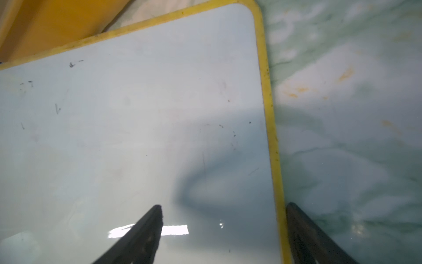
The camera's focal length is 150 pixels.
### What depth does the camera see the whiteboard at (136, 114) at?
12.3 centimetres.

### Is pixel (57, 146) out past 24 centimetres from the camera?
No.

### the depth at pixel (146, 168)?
11.9 centimetres.

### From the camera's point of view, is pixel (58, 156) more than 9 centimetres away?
Yes.

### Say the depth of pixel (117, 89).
12.5 centimetres.

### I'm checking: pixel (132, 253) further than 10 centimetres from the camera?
No.

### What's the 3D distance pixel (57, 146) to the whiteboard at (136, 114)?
7.8 centimetres.

